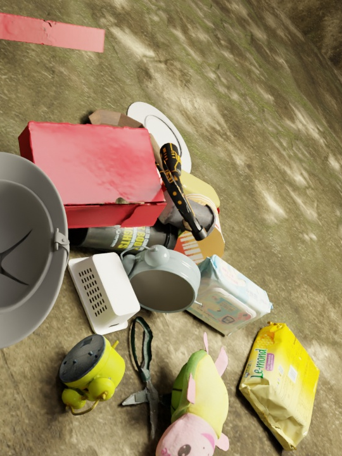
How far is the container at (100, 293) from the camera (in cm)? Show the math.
Edges: (91, 256), (120, 330)
Real size parallel to the image plane ≈ 12.6 cm
Apparent size = √((120 - 91)² + (330 - 256)²) = 79 px
Focal length ≈ 580 px
Depth = focal length · real size / apparent size = 580 · 12.6 / 79 = 92.5 cm
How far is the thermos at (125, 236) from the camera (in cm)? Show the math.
Edges: (69, 238), (181, 230)
Real size parallel to the image plane ≈ 19.3 cm
Apparent size = √((181 - 69)² + (238 - 230)²) = 112 px
Depth = focal length · real size / apparent size = 580 · 19.3 / 112 = 99.9 cm
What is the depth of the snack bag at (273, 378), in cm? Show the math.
Edges: (269, 322), (292, 450)
Real size parallel to the image plane ≈ 25.8 cm
Apparent size = √((292 - 269)² + (450 - 322)²) = 130 px
Depth = focal length · real size / apparent size = 580 · 25.8 / 130 = 115.1 cm
